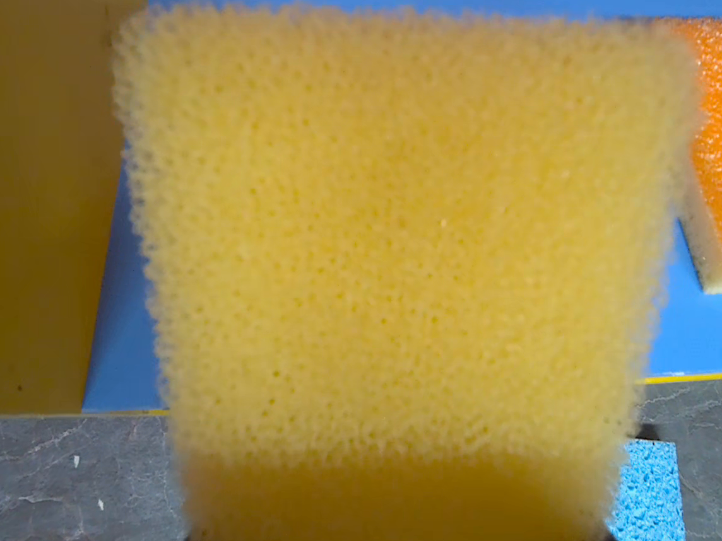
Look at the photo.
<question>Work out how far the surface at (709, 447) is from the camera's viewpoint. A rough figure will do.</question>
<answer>28 centimetres.</answer>
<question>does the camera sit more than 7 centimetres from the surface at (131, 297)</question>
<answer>Yes.</answer>
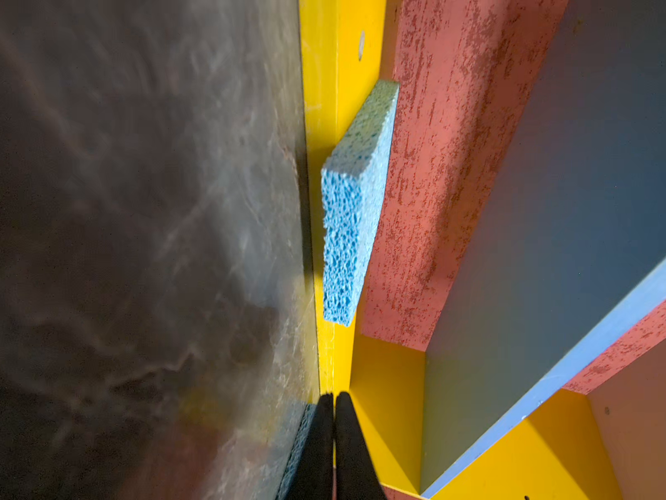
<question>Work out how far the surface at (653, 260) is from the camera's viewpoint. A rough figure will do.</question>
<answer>10 centimetres.</answer>
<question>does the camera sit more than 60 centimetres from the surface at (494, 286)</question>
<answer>No.</answer>
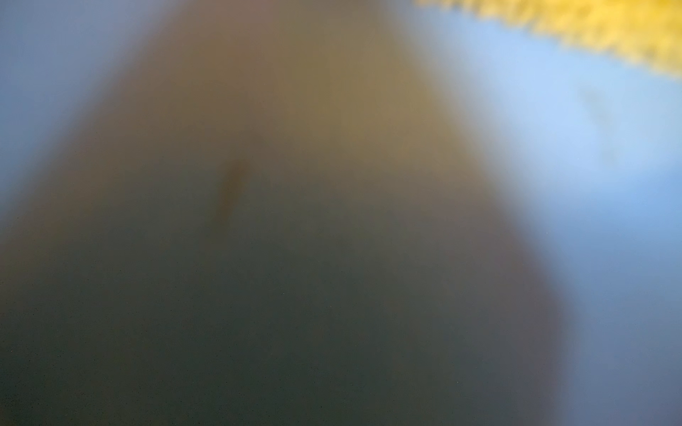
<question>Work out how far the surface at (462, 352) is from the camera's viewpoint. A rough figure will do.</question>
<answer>8 centimetres.</answer>
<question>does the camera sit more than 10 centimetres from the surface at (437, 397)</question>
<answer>No.</answer>
